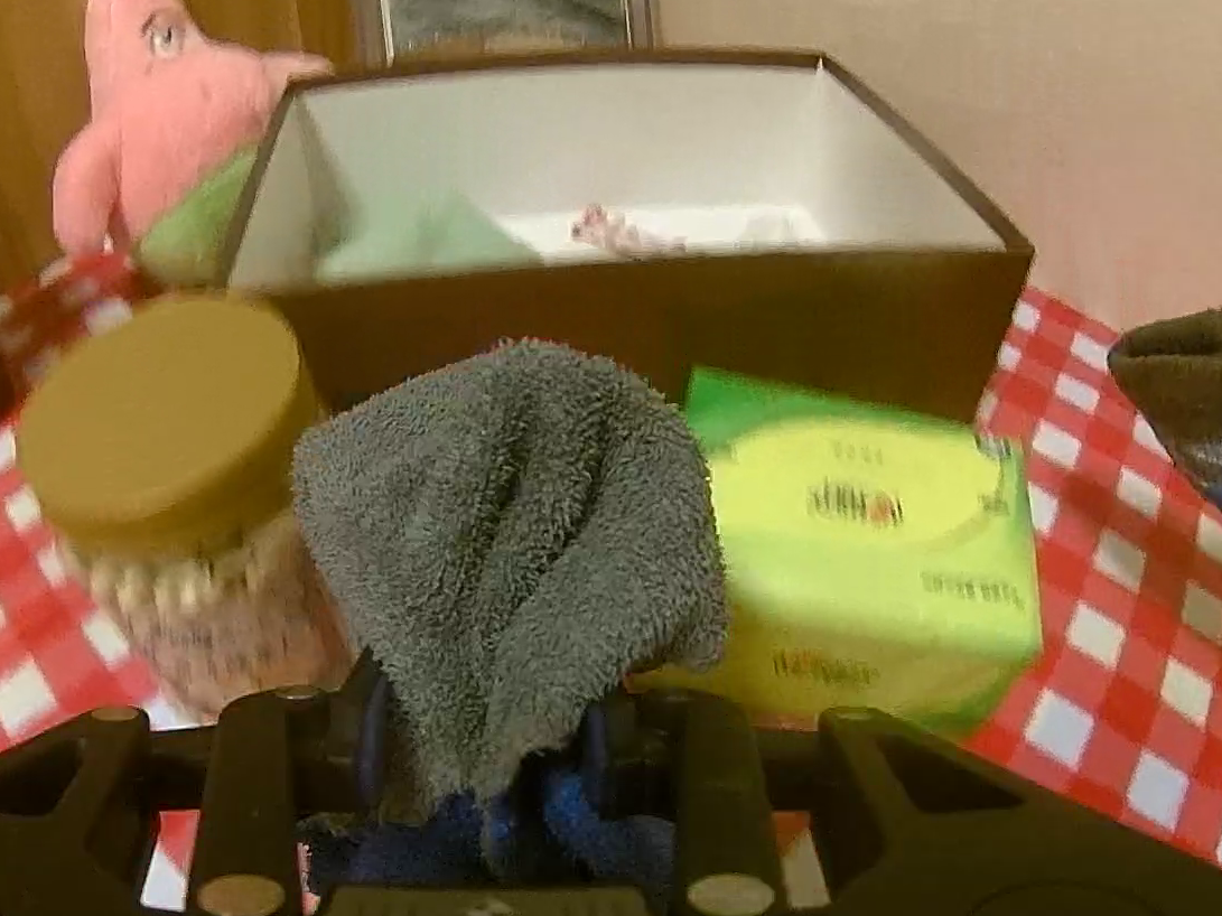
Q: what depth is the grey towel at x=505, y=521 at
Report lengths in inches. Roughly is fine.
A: About 5 inches.
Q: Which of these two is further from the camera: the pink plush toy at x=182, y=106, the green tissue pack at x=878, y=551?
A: The pink plush toy.
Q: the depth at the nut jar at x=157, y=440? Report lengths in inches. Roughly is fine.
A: About 9 inches.
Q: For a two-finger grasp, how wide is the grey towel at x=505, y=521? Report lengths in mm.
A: About 59 millimetres.
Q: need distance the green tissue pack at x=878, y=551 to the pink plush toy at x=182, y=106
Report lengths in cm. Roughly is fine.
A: About 43 centimetres.
